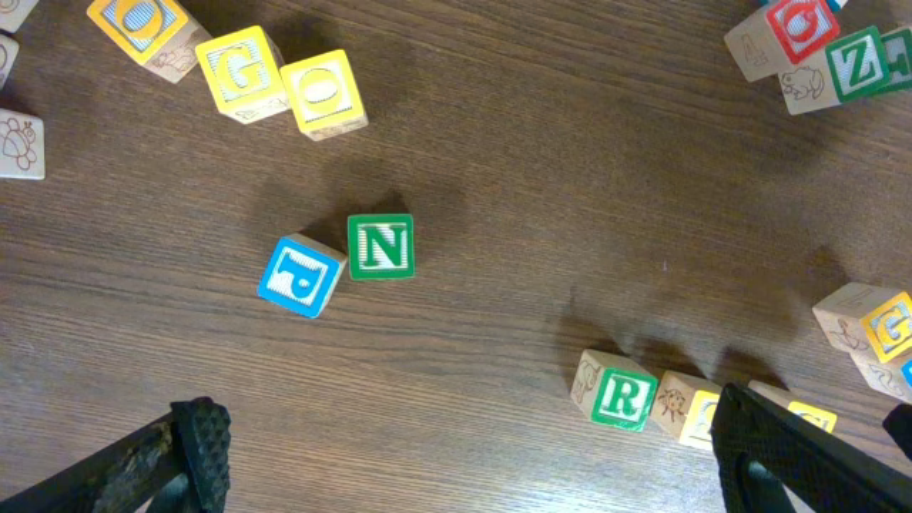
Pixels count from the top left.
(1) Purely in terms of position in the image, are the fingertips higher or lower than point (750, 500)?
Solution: higher
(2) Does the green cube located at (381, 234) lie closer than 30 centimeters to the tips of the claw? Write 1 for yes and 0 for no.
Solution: 1
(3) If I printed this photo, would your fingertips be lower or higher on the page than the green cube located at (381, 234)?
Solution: lower
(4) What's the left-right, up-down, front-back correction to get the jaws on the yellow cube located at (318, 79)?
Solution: 6.1 centimeters to the left / 5.3 centimeters up / 14.9 centimeters forward
